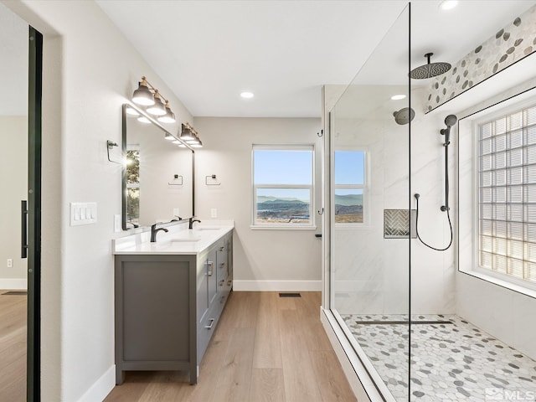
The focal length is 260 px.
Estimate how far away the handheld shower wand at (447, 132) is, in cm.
260.5
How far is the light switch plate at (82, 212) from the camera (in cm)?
147.9
